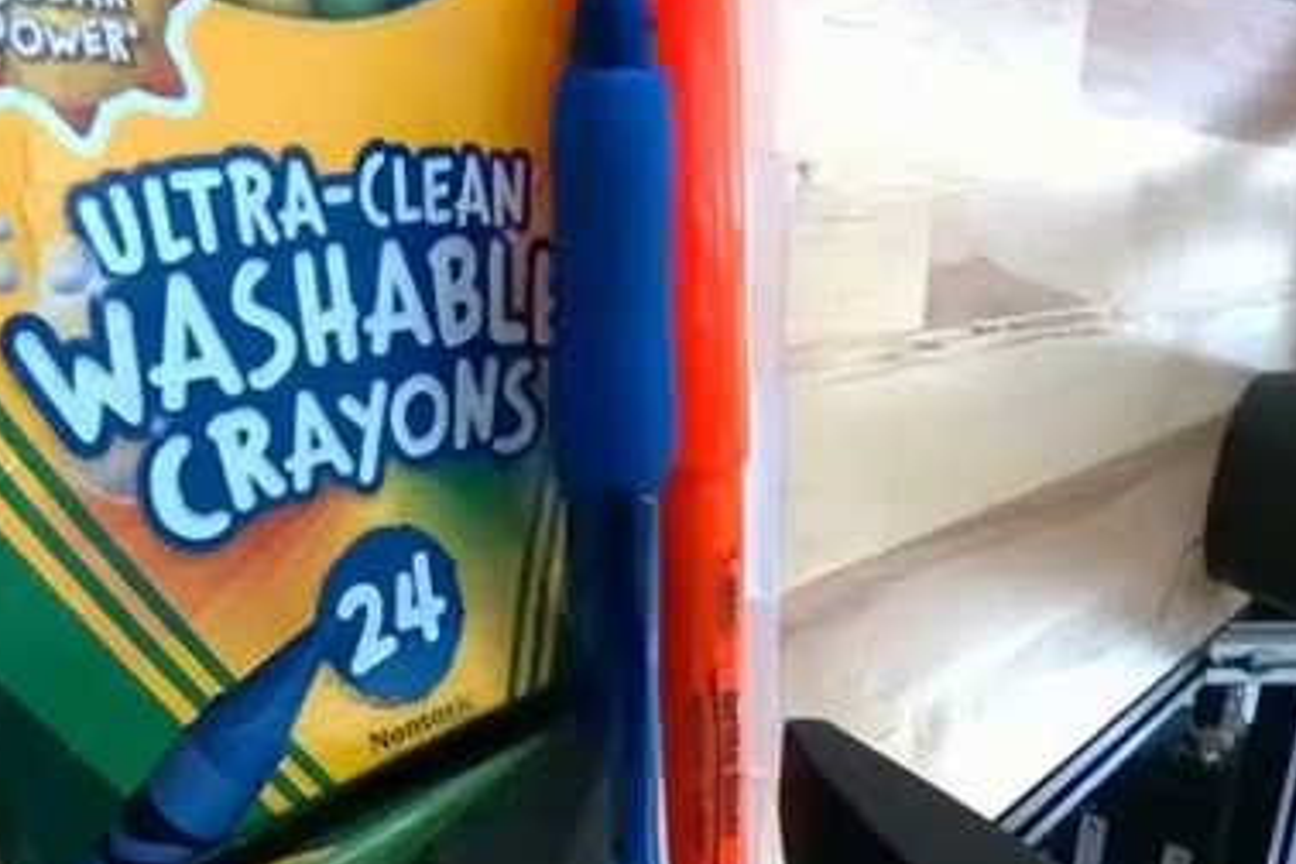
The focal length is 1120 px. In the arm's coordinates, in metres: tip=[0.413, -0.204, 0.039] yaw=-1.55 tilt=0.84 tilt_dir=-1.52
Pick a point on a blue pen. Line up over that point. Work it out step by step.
Blue pen: pixel (612, 471)
Spot straight below the gripper: (660, 754)
Error right in the picture: about -0.003 m
Error up in the picture: about 0.029 m
Picture right, in the arm's axes = (cos(yaw), sin(yaw)) = (cos(-1.55), sin(-1.55)) = (0.021, -1.000)
Picture up, in the arm's axes = (-sin(yaw), cos(yaw)) = (1.000, 0.021)
Move = error right * picture right + error up * picture up = -0.003 * (0.021, -1.000) + 0.029 * (1.000, 0.021) = (0.029, 0.004) m
New position = tip + move = (0.413, -0.204) + (0.029, 0.004) = (0.442, -0.200) m
Distance to move = sqrt(0.029^2 + 0.004^2) = 0.029 m
Lined up to begin with (within 0.02 m)? 0.029 >= 0.02, so no
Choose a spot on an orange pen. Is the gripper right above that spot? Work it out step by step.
Orange pen: pixel (701, 471)
Spot straight below the gripper: (660, 754)
Error right in the picture: about 0.007 m
Error up in the picture: about 0.028 m
Picture right, in the arm's axes = (cos(yaw), sin(yaw)) = (cos(-1.55), sin(-1.55)) = (0.021, -1.000)
Picture up, in the arm's axes = (-sin(yaw), cos(yaw)) = (1.000, 0.021)
Move = error right * picture right + error up * picture up = 0.007 * (0.021, -1.000) + 0.028 * (1.000, 0.021) = (0.028, -0.006) m
New position = tip + move = (0.413, -0.204) + (0.028, -0.006) = (0.441, -0.210) m
Distance to move = sqrt(0.028^2 + (-0.006)^2) = 0.029 m
Lined up (within 0.02 m)? 0.029 >= 0.02, so no
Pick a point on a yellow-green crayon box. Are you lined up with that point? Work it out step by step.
Yellow-green crayon box: pixel (193, 471)
Spot straight below the gripper: (660, 754)
Error right in the picture: about -0.038 m
Error up in the picture: about 0.034 m
Picture right, in the arm's axes = (cos(yaw), sin(yaw)) = (cos(-1.55), sin(-1.55)) = (0.021, -1.000)
Picture up, in the arm's axes = (-sin(yaw), cos(yaw)) = (1.000, 0.021)
Move = error right * picture right + error up * picture up = -0.038 * (0.021, -1.000) + 0.034 * (1.000, 0.021) = (0.033, 0.039) m
New position = tip + move = (0.413, -0.204) + (0.033, 0.039) = (0.446, -0.165) m
Distance to move = sqrt(0.033^2 + 0.039^2) = 0.051 m
Lined up (within 0.02 m)? 0.051 >= 0.02, so no
